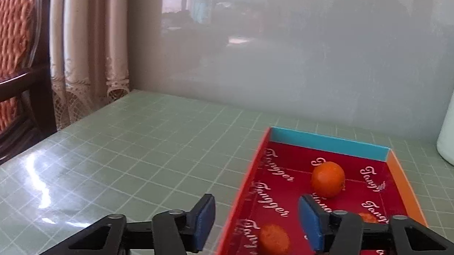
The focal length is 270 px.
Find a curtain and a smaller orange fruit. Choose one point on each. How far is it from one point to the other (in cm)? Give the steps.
Curtain: pixel (86, 3), depth: about 47.8 cm
Smaller orange fruit: pixel (274, 242), depth: about 21.4 cm
Difference across the image: about 55.7 cm
Depth difference = 47.8 - 21.4 = 26.4 cm
Total distance = sqrt(difference across the image^2 + depth difference^2) = sqrt(55.7^2 + 26.4^2) = 61.6 cm
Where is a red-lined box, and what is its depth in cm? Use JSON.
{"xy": [402, 175], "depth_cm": 27.4}
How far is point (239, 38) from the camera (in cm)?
54.7
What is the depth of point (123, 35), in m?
0.561
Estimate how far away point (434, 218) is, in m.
0.285
